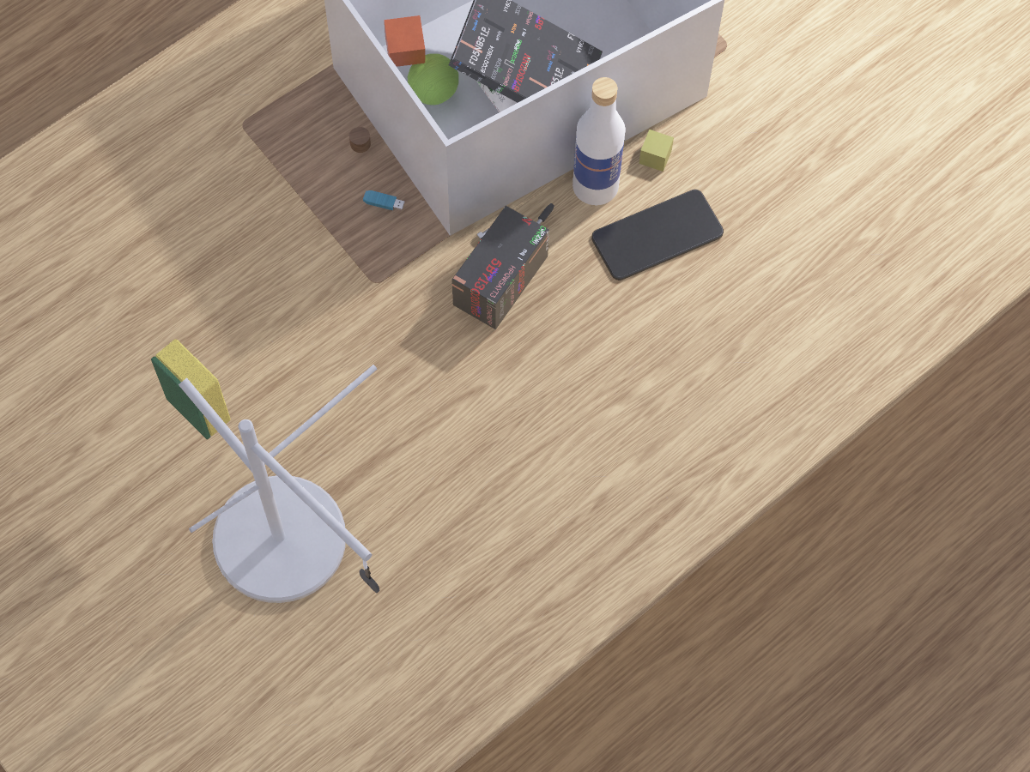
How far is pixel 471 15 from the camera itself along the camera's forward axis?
2475 millimetres

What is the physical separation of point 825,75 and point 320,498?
0.894 m

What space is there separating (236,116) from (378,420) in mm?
480

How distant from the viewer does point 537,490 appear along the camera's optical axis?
2342 millimetres

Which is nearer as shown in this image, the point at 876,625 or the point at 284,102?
the point at 284,102

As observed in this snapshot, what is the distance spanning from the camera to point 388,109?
2435 mm

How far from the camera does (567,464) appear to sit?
7.730 ft

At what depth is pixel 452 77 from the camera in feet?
8.250

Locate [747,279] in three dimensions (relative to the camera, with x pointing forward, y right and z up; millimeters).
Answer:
(2462, 296, 136)

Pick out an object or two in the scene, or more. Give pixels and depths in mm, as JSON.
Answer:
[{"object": "phone", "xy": [657, 234], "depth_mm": 2478}, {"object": "cube", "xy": [656, 150], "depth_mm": 2499}]

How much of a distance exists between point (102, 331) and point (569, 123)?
0.640 m

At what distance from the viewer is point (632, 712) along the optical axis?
9.566 feet

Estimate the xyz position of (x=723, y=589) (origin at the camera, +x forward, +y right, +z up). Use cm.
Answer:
(299.6, 32.3, -31.6)

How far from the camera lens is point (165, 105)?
256.0 centimetres

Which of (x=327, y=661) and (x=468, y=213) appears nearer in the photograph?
(x=327, y=661)

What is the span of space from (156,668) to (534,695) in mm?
440

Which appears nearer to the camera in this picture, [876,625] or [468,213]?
[468,213]

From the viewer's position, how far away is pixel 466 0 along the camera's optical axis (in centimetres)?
261.9
